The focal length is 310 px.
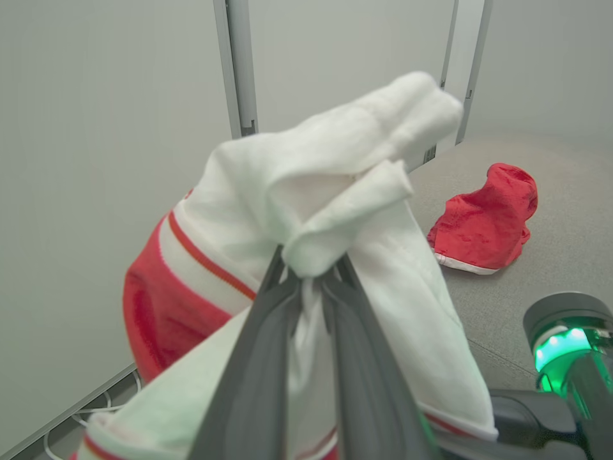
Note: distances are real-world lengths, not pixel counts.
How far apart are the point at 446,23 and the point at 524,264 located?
43.70 inches

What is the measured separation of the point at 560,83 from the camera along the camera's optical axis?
0.97 metres

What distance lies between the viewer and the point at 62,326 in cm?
53.7

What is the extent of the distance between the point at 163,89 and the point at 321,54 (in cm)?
41.4

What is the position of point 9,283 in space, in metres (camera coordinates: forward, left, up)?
(0.457, 0.438, -0.079)

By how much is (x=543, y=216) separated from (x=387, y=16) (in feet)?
2.35

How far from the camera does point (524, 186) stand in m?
0.42

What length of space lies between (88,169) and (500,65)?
4.329 ft

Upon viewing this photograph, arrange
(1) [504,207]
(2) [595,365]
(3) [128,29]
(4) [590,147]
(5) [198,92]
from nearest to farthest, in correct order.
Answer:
(2) [595,365]
(1) [504,207]
(3) [128,29]
(5) [198,92]
(4) [590,147]

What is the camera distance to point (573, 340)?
5.09 inches

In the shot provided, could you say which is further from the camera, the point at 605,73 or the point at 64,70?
the point at 605,73

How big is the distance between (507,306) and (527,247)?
0.14 metres

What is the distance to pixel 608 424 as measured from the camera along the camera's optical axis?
9.6cm

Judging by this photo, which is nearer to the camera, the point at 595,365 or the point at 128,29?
the point at 595,365

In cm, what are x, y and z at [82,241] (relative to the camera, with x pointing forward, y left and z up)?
(51.5, 36.6, -1.9)

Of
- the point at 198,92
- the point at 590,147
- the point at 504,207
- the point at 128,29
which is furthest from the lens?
the point at 590,147

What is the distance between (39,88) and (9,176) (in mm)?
125

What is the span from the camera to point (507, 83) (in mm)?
1092

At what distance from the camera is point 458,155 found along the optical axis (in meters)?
0.86

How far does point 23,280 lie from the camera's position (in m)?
0.47

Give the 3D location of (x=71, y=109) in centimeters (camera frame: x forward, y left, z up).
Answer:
(44.1, 33.7, 17.3)

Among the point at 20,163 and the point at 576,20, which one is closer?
the point at 20,163

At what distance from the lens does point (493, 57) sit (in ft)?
3.57
